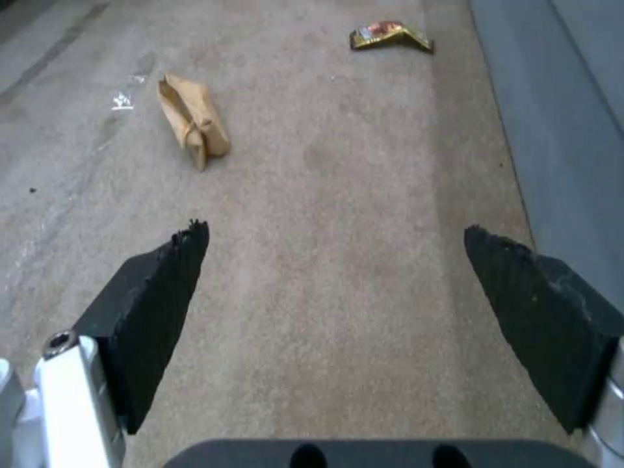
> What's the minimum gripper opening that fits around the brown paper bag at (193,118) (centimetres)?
9.0 cm
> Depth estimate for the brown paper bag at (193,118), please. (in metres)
0.558 m
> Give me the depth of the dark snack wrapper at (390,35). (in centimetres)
72.8 cm
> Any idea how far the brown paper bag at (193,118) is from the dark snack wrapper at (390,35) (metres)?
0.467 m
